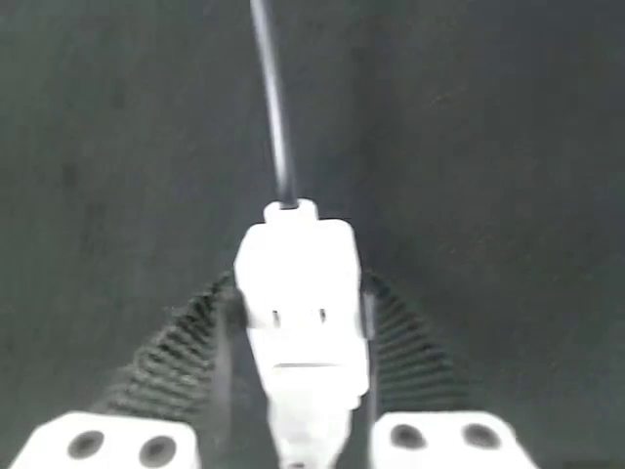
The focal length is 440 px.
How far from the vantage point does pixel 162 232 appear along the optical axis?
0.499ft

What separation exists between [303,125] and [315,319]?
0.216ft

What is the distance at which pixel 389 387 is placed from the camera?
0.285 feet

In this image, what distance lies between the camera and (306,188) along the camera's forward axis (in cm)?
15.3

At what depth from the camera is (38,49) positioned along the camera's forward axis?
134 millimetres

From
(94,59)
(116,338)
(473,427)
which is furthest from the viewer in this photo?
(116,338)

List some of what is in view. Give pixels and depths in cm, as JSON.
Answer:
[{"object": "white socket block", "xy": [298, 294], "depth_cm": 11.7}]

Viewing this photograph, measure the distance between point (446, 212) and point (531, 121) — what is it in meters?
0.042

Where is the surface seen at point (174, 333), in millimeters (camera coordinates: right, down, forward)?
(-30, 24, 99)

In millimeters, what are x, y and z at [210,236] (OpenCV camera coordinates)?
(-34, 3, 154)

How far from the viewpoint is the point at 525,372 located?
18.2 cm

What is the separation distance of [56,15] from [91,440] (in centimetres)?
12.1

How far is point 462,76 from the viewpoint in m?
0.149

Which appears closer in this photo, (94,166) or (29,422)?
(94,166)

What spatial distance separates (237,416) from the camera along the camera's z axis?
0.569ft

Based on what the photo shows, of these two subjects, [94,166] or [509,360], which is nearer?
[94,166]

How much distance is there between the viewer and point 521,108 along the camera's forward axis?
15.4cm

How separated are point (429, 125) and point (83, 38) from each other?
0.370ft
